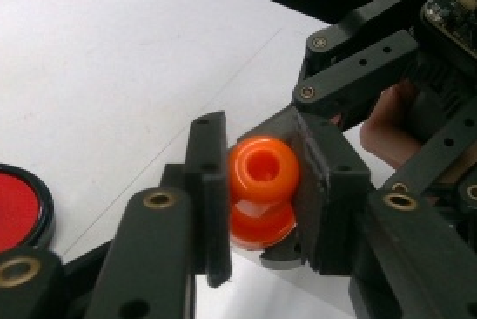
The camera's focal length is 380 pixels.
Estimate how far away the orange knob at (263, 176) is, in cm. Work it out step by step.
Actual size ≈ 3.0 cm
Endpoints: (263, 136), (263, 246)
Size in the image = 246 − 136 = 110 px
Distance from the camera = focal length × actual size / size in the image = 380 × 3.0 / 110 = 10.4 cm
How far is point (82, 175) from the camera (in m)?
0.222
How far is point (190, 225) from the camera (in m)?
0.069
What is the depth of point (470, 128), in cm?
12.0
